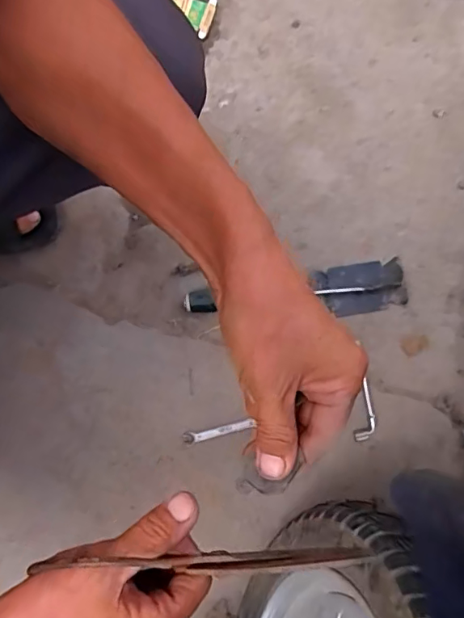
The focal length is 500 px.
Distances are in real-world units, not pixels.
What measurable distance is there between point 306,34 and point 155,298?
45.9 centimetres

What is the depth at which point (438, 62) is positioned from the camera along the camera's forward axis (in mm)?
771

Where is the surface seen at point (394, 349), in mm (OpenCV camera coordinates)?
(228, 57, 700)

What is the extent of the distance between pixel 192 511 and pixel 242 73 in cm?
68.7

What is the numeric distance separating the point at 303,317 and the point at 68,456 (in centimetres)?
50.9

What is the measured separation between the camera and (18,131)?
35.8 centimetres

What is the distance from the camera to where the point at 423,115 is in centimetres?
75.8

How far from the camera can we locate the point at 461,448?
0.677 metres

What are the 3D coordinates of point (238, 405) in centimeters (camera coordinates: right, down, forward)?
(0.9, 12.9, 66.1)

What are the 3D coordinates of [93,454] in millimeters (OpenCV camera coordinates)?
(-188, 197, 667)

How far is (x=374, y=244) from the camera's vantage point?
2.364 feet

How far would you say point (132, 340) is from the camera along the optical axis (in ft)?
2.230

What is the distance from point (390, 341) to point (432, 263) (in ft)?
0.426

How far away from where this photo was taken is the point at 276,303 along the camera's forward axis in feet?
0.902

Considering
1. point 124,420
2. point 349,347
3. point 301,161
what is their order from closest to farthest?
point 349,347
point 124,420
point 301,161

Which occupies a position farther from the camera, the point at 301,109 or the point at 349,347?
the point at 301,109

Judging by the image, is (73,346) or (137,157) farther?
(73,346)

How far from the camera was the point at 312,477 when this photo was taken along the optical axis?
0.657 metres

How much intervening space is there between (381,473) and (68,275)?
51.0cm

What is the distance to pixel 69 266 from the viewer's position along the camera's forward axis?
0.701 m

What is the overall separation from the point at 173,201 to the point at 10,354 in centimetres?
48.5

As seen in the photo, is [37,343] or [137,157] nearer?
[137,157]

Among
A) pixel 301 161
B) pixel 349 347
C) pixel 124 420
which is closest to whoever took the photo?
pixel 349 347
